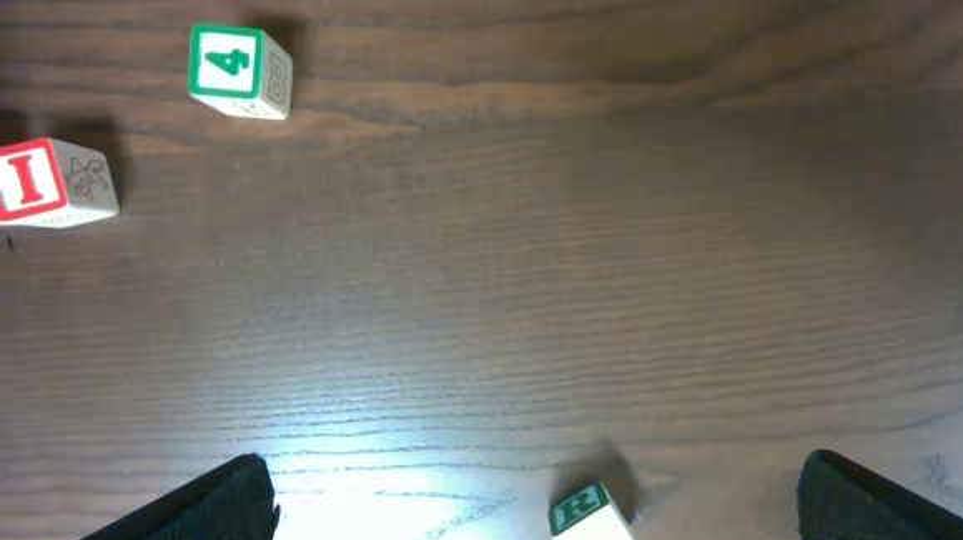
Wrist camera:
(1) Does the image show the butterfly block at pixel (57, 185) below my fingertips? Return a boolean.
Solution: False
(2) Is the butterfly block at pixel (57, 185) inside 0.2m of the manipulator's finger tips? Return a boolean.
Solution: False
